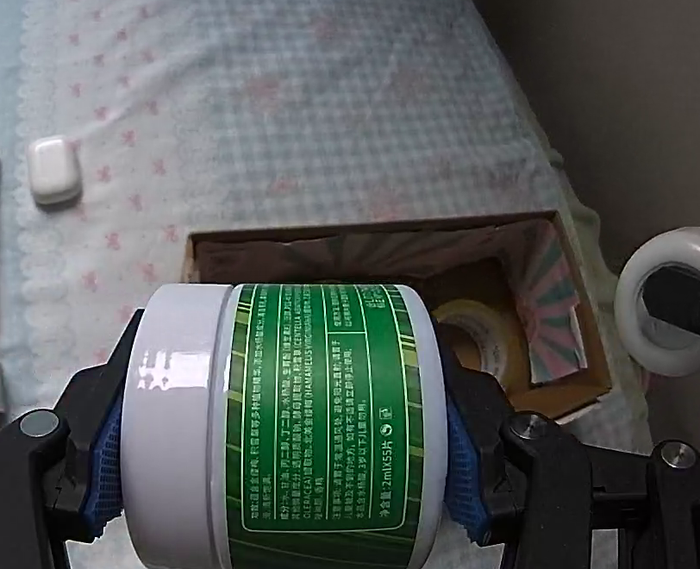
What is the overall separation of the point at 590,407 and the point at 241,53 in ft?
1.526

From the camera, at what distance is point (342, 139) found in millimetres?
504

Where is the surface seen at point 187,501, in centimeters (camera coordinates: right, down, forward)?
(-2.4, 3.4, 7.5)

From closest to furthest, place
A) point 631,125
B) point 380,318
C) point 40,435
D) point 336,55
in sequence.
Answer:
point 40,435, point 380,318, point 336,55, point 631,125

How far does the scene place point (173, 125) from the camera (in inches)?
17.40

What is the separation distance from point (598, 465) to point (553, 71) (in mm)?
852

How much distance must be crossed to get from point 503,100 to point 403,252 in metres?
0.302

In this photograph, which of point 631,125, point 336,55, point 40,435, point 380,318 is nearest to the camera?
point 40,435

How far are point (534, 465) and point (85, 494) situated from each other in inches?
2.51

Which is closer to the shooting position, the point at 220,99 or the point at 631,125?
the point at 220,99

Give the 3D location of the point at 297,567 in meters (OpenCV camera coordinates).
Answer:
(-0.007, 0.049, 0.082)

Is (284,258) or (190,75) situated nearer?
(284,258)

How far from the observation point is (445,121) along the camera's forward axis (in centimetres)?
56.2

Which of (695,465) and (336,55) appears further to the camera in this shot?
(336,55)

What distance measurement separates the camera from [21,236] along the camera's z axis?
1.210 feet

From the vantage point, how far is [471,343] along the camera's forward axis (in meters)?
0.488

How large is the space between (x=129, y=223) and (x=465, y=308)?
289 millimetres

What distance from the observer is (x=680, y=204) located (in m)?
0.639

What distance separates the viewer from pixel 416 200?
1.693ft

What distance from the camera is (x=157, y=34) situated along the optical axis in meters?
0.460

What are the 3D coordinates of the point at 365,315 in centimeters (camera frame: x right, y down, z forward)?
(0.3, 0.5, 9.2)

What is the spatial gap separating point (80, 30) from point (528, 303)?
0.511m

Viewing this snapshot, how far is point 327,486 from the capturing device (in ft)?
0.251
